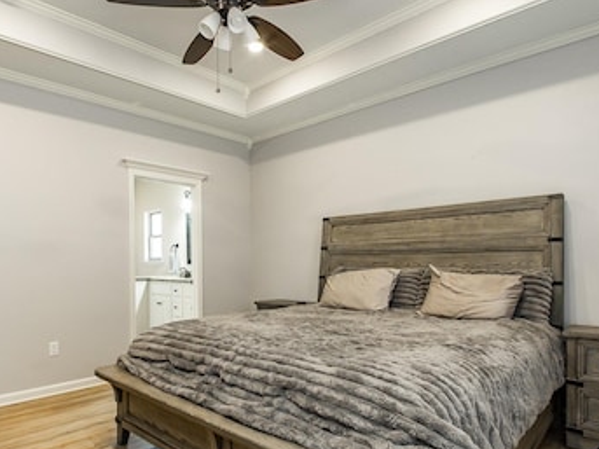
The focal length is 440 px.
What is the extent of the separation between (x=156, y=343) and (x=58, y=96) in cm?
247

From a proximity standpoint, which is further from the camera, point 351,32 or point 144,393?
point 351,32

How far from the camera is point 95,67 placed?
326 cm

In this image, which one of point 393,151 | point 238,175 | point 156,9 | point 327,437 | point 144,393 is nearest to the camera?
point 327,437

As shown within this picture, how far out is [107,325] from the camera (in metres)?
3.69

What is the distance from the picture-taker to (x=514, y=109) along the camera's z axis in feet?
11.0

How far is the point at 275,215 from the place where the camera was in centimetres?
485

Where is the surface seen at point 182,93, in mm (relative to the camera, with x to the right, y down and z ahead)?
(-1043, -1130, 3843)

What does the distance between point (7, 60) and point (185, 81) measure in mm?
1365

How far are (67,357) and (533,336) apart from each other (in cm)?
336

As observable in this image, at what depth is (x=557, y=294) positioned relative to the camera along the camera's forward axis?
2.93m

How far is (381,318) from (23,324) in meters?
2.70

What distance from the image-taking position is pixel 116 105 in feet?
12.8

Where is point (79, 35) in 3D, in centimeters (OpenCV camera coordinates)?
(-163, -138, 320)

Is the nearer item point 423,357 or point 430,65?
point 423,357

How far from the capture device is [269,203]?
16.1 ft

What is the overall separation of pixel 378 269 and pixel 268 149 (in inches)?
84.6

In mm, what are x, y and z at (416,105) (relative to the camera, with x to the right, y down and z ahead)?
(954, -976, 3862)

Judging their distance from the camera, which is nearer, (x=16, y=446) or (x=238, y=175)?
(x=16, y=446)

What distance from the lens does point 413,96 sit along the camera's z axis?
3889 millimetres

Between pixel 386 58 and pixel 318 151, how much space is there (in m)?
1.31

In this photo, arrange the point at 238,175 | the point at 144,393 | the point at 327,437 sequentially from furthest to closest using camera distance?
the point at 238,175, the point at 144,393, the point at 327,437

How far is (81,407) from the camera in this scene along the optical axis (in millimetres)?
2980
